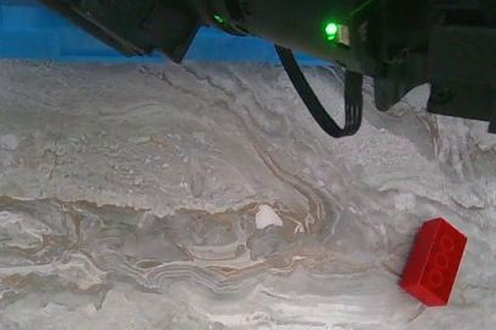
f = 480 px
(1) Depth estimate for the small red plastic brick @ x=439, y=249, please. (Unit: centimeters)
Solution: The depth is 37.8 cm.
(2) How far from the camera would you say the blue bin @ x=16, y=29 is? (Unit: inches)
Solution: Somewhere near 10.0 in.
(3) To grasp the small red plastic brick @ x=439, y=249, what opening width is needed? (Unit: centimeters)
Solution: Something like 3.8 cm.
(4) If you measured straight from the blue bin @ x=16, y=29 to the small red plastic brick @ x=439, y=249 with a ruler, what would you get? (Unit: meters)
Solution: About 0.332 m.
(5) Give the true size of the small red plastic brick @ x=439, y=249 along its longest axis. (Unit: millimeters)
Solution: I'd put the small red plastic brick @ x=439, y=249 at 67 mm.
